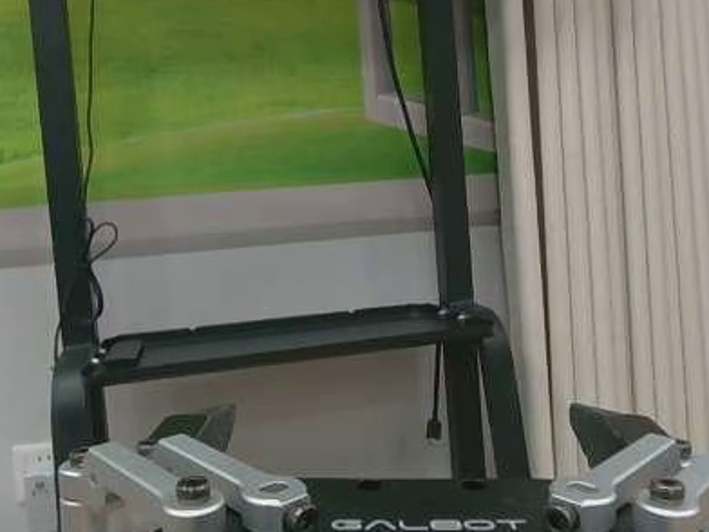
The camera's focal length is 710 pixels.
Query: Give the depth of the spot at pixel (377,420) relative to the camera. I need it in inches.
Result: 44.0 inches.
Query: dist the spot at pixel (691,185) to the spot at pixel (283,232) in inches?
Result: 24.3 inches.
Query: Depth to the spot at pixel (691,185), please. I need it in inches.
Result: 41.1 inches.
Query: does the camera sit more than 19 inches from the spot at pixel (283,232)
Write 1 for yes and 0 for no.
Result: 1
Query: Which is the more distant of the spot at pixel (66,218) and the spot at pixel (257,183)?
Result: The spot at pixel (257,183).
Query: In this photo, does the spot at pixel (232,247) lie less than 31 inches from the point the shot was taken from? Write 1 for yes and 0 for no.
Result: 0
Query: How far is the spot at pixel (377,420) to the spot at pixel (257,183) in inches?
Result: 16.3 inches.
